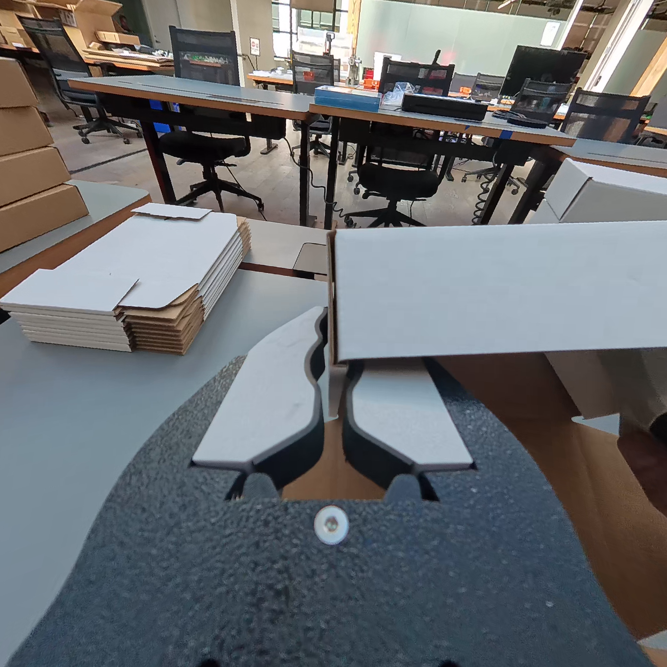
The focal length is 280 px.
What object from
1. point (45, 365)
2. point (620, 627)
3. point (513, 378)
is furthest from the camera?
point (45, 365)

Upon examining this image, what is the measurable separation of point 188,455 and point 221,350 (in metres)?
0.251

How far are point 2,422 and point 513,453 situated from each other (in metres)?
0.348

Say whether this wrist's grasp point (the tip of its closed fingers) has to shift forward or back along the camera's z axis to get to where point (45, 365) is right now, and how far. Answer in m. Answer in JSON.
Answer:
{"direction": "forward", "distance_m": 0.123}

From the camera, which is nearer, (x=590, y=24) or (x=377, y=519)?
(x=377, y=519)

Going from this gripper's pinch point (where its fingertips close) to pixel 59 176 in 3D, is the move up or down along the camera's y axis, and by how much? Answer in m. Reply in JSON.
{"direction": "up", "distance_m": 0.210}

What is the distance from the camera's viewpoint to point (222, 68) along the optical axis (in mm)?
1916

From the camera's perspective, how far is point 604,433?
0.192m

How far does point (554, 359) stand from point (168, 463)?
0.696 feet

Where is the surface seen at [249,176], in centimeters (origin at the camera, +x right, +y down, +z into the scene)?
(-89.1, -166.5, 297.1)

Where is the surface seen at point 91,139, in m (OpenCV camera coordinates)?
(-2.961, -2.367, 3.419)

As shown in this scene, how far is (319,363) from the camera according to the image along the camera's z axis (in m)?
0.103

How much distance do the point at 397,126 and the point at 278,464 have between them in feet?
5.775

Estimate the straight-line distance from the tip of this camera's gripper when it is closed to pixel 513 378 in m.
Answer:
0.131

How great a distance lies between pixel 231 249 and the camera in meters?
0.379

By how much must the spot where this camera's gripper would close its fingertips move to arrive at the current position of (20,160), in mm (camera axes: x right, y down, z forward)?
(-389, -204, 205)

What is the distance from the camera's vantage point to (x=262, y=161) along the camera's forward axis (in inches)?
135.00

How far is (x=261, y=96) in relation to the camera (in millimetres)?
1572

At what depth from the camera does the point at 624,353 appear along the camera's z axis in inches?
4.92

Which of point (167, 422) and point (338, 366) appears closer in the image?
point (167, 422)

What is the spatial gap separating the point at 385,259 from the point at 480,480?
6.6 centimetres

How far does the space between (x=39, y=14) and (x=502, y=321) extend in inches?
221.66

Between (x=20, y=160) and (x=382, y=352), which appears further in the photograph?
(x=20, y=160)

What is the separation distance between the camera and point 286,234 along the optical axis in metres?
0.514

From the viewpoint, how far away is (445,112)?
138.3 cm

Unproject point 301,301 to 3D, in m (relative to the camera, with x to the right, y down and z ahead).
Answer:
(-0.043, -0.044, 0.376)

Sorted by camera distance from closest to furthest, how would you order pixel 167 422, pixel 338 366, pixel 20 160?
pixel 167 422
pixel 338 366
pixel 20 160
